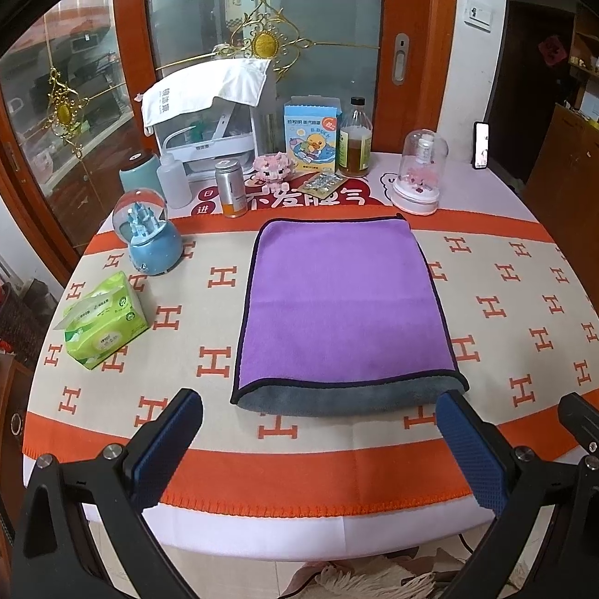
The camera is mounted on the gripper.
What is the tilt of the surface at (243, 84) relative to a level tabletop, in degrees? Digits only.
55
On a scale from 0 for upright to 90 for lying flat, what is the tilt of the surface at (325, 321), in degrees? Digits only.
89
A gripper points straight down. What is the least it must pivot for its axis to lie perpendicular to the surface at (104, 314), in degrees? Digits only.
10
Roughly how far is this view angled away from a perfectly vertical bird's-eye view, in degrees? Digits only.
37
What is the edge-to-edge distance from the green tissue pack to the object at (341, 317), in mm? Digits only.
145
